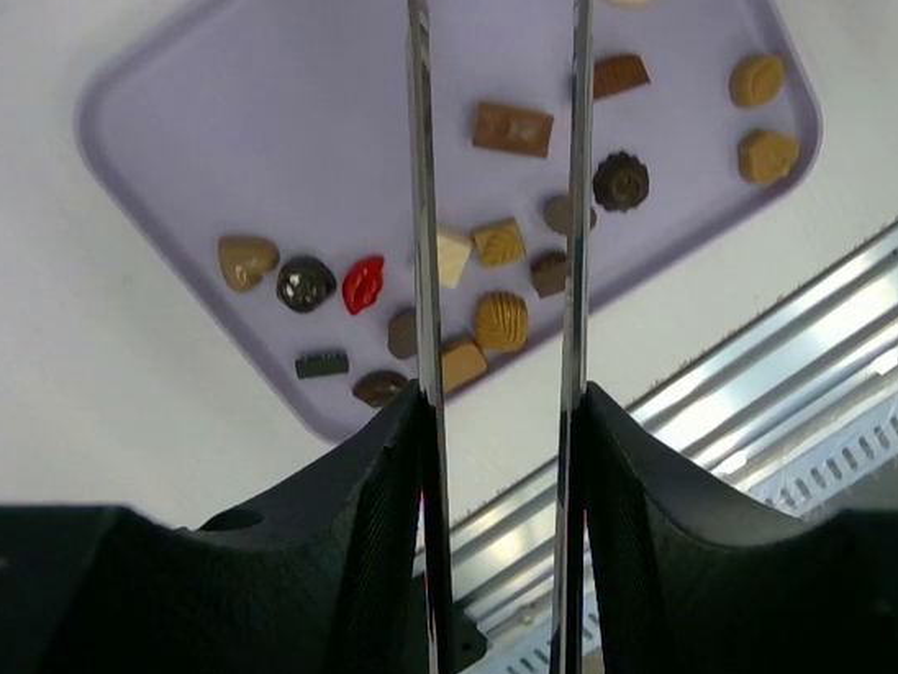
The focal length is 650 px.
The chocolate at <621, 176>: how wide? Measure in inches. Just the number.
1.0
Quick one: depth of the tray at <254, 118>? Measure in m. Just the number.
0.300
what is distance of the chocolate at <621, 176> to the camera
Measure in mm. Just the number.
307
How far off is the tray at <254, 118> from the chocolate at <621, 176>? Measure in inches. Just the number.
6.9
